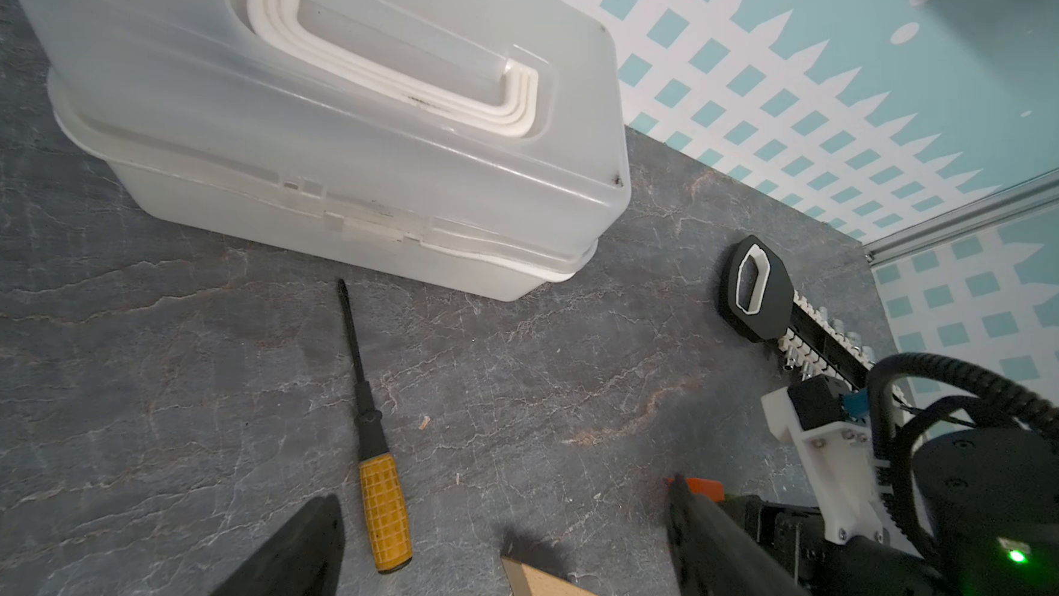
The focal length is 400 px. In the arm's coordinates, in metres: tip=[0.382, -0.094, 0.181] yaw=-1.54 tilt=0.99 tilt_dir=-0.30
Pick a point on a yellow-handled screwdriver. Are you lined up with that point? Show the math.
Yellow-handled screwdriver: at (384, 507)
Going straight down, the gripper lands at: (377, 509)
Offset right in the picture ≈ 0.004 m
Offset up in the picture ≈ 0.001 m
Picture right, in the arm's axes = (cos(yaw), sin(yaw)) = (cos(-1.54), sin(-1.54)) = (0.031, -1.000)
Picture up, in the arm's axes = (-sin(yaw), cos(yaw)) = (1.000, 0.031)
Move = offset right × picture right + offset up × picture up = 0.004 × (0.031, -1.000) + 0.001 × (1.000, 0.031) = (0.001, -0.004) m
Goal = tip + move = (0.382, -0.094) + (0.001, -0.004) = (0.383, -0.098) m
Distance to move = √(0.001² + (-0.004)²) = 0.004 m
Lined up (within 0.02 m)? 0.004 < 0.02, so yes
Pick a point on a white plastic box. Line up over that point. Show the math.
White plastic box: at (353, 104)
Going straight down, the gripper lands at: (377, 509)
Offset right in the picture ≈ -0.049 m
Offset up in the picture ≈ 0.141 m
Picture right, in the arm's axes = (cos(yaw), sin(yaw)) = (cos(-1.54), sin(-1.54)) = (0.031, -1.000)
Picture up, in the arm's axes = (-sin(yaw), cos(yaw)) = (1.000, 0.031)
Move = offset right × picture right + offset up × picture up = -0.049 × (0.031, -1.000) + 0.141 × (1.000, 0.031) = (0.139, 0.053) m
Goal = tip + move = (0.382, -0.094) + (0.139, 0.053) = (0.521, -0.041) m
Distance to move = √(0.139² + 0.053²) = 0.149 m
Lined up before the move (within 0.02 m)? 0.149 ≥ 0.02, so no
